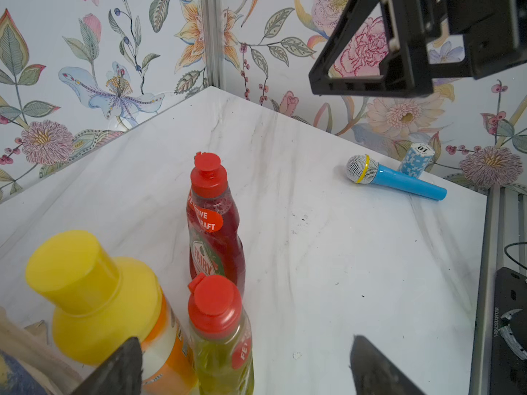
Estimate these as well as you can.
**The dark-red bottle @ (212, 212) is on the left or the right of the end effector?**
left

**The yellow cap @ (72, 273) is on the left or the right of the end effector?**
left

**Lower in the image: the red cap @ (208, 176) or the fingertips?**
the fingertips

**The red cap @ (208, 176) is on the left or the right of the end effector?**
left

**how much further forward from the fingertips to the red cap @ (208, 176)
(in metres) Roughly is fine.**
0.12 metres

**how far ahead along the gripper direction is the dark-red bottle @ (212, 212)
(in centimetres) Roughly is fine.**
12 centimetres

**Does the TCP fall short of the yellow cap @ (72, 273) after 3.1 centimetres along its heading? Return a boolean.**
false

